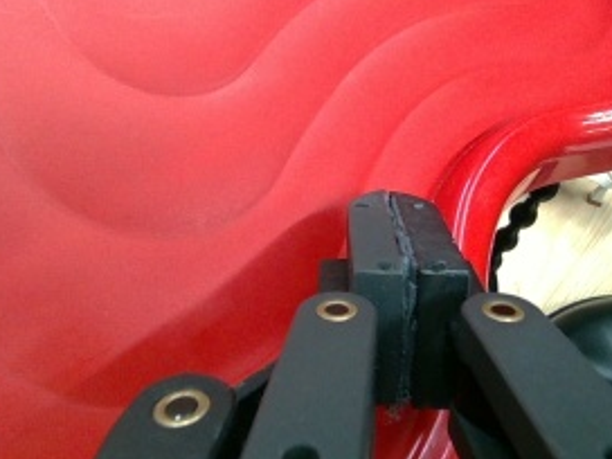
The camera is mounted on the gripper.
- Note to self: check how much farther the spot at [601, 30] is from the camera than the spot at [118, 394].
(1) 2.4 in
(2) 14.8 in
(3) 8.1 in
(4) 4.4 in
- (1) 2.4 in
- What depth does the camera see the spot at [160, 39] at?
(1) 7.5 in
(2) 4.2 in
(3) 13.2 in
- (2) 4.2 in
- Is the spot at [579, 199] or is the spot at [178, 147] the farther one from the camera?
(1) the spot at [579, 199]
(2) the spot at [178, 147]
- (1) the spot at [579, 199]
